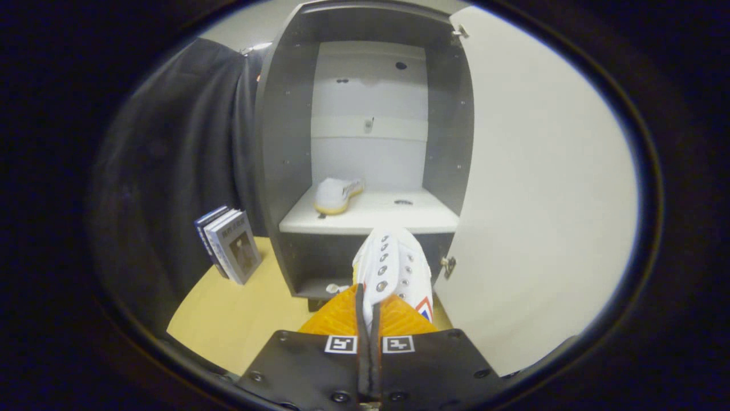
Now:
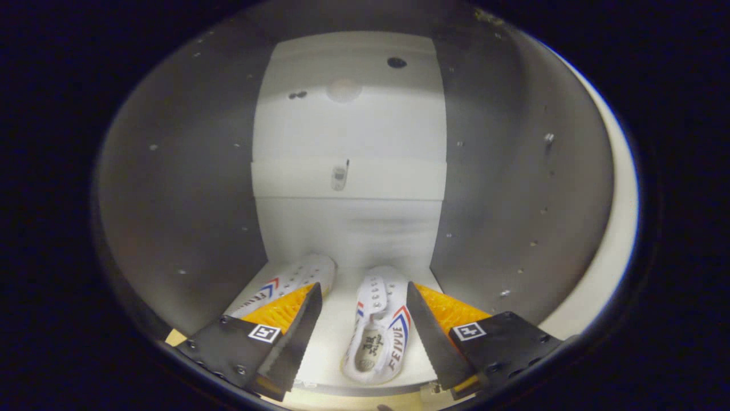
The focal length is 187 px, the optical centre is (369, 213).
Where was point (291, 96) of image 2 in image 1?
[338, 81]
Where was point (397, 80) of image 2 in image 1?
[401, 76]
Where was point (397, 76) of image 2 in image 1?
[401, 74]
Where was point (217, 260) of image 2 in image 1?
[296, 166]
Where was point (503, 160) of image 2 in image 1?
[451, 114]
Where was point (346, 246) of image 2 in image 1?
[370, 168]
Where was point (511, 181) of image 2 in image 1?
[453, 122]
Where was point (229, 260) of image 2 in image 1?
[300, 170]
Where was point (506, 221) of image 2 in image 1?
[453, 138]
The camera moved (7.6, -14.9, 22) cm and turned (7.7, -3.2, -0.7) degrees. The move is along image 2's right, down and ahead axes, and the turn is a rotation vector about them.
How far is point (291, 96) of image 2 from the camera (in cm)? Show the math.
Same point in image 1: (338, 81)
Lens distortion: too large to triangulate
Depth by eye ≈ 25.1 cm
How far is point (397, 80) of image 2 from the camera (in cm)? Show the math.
Same point in image 1: (401, 76)
Lens distortion: too large to triangulate
Depth by eye ≈ 25.0 cm
